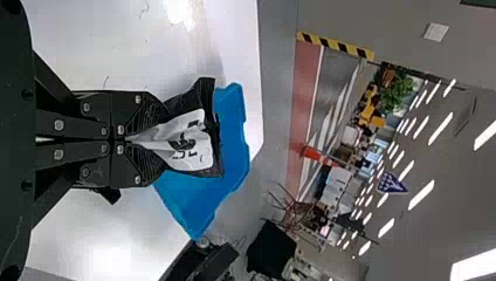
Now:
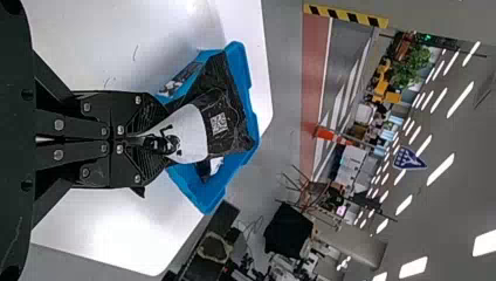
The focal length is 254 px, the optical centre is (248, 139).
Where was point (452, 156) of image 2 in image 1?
[432, 182]
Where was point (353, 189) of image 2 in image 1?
[338, 209]
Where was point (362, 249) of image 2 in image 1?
[343, 272]
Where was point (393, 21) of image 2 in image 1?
[378, 55]
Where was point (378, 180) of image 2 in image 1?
[362, 202]
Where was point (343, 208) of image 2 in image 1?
[326, 229]
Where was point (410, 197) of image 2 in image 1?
[392, 220]
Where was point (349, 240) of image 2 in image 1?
[331, 262]
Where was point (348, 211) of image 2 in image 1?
[331, 231]
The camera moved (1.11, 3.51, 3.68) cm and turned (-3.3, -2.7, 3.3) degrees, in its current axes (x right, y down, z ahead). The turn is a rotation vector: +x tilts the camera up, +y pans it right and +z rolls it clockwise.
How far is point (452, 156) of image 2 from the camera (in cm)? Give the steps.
Match in image 1: (432, 182)
Lens distortion: small
Corrected for the turn = (432, 182) rotated by (3.3, 2.7, -3.3) degrees = (451, 157)
Parallax in x = 451 - 452 = -1 px, too small to triangulate
Depth: about 488.5 cm
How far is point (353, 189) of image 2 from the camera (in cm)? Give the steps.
Match in image 1: (338, 209)
Lens distortion: small
Corrected for the turn = (338, 209) rotated by (3.3, 2.7, -3.3) degrees = (354, 189)
Parallax in x = 354 - 353 = 1 px, too small to triangulate
Depth: about 810.8 cm
